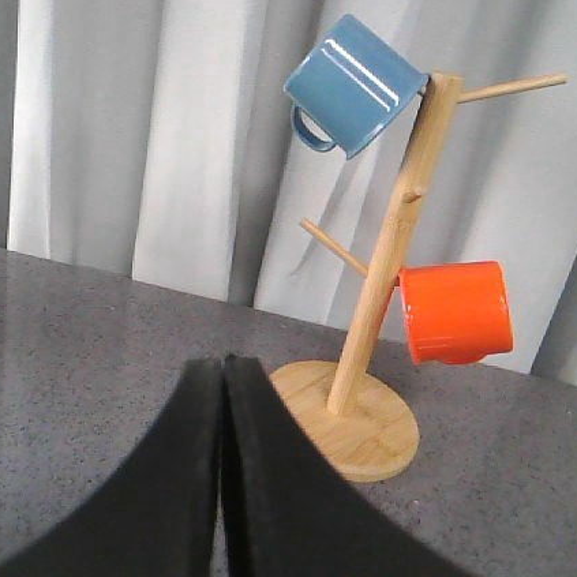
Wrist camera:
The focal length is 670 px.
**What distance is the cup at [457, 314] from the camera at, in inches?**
18.4 inches.

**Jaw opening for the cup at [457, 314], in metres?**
0.067 metres.

